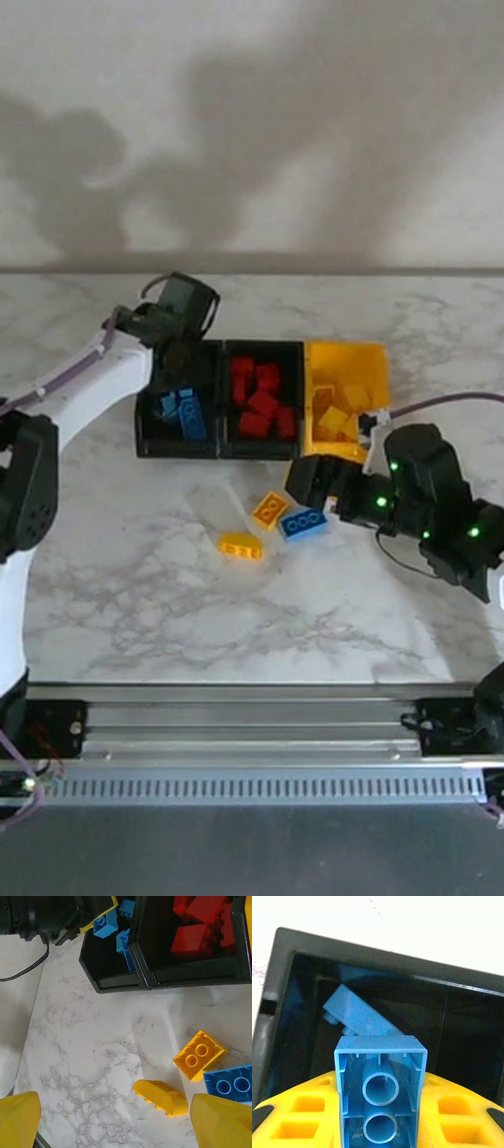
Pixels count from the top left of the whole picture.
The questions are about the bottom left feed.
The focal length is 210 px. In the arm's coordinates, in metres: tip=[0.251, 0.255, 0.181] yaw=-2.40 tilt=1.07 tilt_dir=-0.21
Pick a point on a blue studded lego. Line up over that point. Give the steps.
Blue studded lego: pixel (243, 1086)
Going straight down, the gripper lands at: (241, 1104)
Error right in the image ≈ 0.011 m
Error up in the image ≈ 0.014 m
Image right, in the arm's axes = (cos(yaw), sin(yaw)) = (cos(-2.40), sin(-2.40)) = (-0.737, -0.675)
Image up, in the arm's axes = (-sin(yaw), cos(yaw)) = (0.675, -0.737)
Move = error right * image right + error up * image up = 0.011 * (-0.737, -0.675) + 0.014 * (0.675, -0.737) = (0.001, -0.018) m
Target = tip + move = (0.251, 0.255) + (0.001, -0.018) = (0.252, 0.237) m
Length of the move = sqrt(0.001^2 + (-0.018)^2) = 0.018 m
Lined up to begin with (within 0.02 m)? 0.018 < 0.02, so yes
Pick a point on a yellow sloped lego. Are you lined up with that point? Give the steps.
Yellow sloped lego: pixel (160, 1097)
Going straight down, the gripper lands at: (241, 1104)
Error right in the image ≈ -0.070 m
Error up in the image ≈ 0.006 m
Image right, in the arm's axes = (cos(yaw), sin(yaw)) = (cos(-2.40), sin(-2.40)) = (-0.737, -0.675)
Image up, in the arm's axes = (-sin(yaw), cos(yaw)) = (0.675, -0.737)
Move = error right * image right + error up * image up = -0.070 * (-0.737, -0.675) + 0.006 * (0.675, -0.737) = (0.056, 0.043) m
Target = tip + move = (0.251, 0.255) + (0.056, 0.043) = (0.307, 0.298) m
Length of the move = sqrt(0.056^2 + 0.043^2) = 0.071 m
Lined up (within 0.02 m)? 0.071 >= 0.02, so no
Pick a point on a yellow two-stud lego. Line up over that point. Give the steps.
Yellow two-stud lego: pixel (200, 1055)
Going straight down, the gripper lands at: (241, 1104)
Error right in the image ≈ -0.023 m
Error up in the image ≈ 0.048 m
Image right, in the arm's axes = (cos(yaw), sin(yaw)) = (cos(-2.40), sin(-2.40)) = (-0.737, -0.675)
Image up, in the arm's axes = (-sin(yaw), cos(yaw)) = (0.675, -0.737)
Move = error right * image right + error up * image up = -0.023 * (-0.737, -0.675) + 0.048 * (0.675, -0.737) = (0.049, -0.020) m
Target = tip + move = (0.251, 0.255) + (0.049, -0.020) = (0.300, 0.235) m
Length of the move = sqrt(0.049^2 + (-0.020)^2) = 0.053 m
Lined up to begin with (within 0.02 m)? 0.053 >= 0.02, so no
